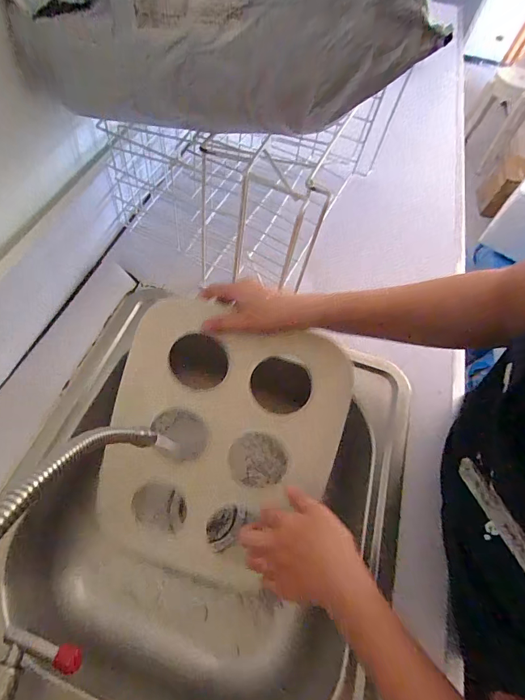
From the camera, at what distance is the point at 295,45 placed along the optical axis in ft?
0.994

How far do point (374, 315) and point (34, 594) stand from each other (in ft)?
1.632

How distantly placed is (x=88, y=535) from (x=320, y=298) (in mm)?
415

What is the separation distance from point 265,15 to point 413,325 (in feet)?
1.013

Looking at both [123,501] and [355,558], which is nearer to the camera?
[355,558]

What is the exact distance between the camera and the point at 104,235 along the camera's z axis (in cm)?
54.4

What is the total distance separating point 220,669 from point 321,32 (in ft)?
2.095

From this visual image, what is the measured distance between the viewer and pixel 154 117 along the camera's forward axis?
0.367 m

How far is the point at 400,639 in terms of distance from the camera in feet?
1.037

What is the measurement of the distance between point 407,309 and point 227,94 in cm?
27.7

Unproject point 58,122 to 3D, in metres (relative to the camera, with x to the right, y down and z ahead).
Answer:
(-0.251, -0.276, 0.416)

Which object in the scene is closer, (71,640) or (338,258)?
(71,640)

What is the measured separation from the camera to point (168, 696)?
0.379m

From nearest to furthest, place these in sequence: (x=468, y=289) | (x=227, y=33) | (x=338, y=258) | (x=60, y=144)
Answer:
(x=227, y=33), (x=468, y=289), (x=60, y=144), (x=338, y=258)

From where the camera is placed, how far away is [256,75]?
320 millimetres

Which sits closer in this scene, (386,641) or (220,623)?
(386,641)

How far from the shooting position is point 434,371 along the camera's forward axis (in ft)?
1.765

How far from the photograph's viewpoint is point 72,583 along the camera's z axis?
16.24 inches

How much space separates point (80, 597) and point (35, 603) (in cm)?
4.9

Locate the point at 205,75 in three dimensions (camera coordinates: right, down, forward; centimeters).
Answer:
(-5.5, -24.7, 32.5)

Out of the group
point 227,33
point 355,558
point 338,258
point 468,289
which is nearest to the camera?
point 227,33

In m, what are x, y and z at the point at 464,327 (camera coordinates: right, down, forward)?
(0.204, -0.021, 0.402)

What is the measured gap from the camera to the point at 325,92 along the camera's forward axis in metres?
0.318
